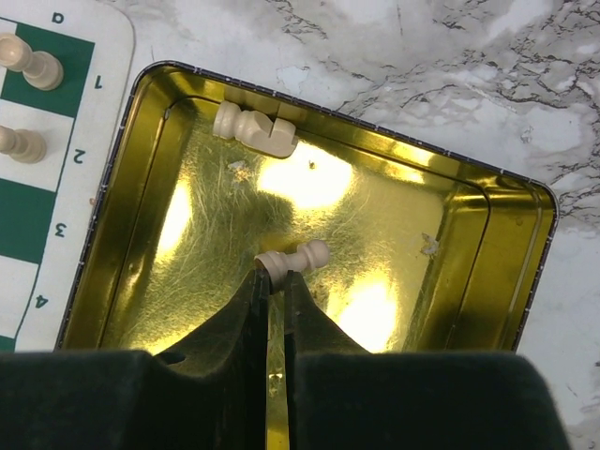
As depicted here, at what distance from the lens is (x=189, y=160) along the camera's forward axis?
19.8 cm

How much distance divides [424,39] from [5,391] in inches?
8.77

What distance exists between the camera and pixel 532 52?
211 mm

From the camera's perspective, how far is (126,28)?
0.19 metres

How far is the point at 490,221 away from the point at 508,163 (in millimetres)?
35

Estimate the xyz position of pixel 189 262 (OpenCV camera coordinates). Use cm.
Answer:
(-5.5, 1.8, 20.1)

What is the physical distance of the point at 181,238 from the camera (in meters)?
0.20

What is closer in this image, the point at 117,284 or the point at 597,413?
the point at 117,284

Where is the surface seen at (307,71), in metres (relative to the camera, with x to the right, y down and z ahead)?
(0.004, -0.076, 0.203)

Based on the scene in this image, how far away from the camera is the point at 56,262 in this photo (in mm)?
197

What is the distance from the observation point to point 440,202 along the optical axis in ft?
0.68

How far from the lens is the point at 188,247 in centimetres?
20.1

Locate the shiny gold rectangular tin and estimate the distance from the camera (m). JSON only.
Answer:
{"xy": [456, 282], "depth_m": 0.210}

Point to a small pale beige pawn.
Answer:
(295,257)

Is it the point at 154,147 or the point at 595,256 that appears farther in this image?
the point at 595,256

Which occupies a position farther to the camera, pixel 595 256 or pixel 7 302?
pixel 595 256

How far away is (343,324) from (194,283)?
0.08 meters

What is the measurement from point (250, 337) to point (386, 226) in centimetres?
13.4

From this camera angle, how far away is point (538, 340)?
220mm
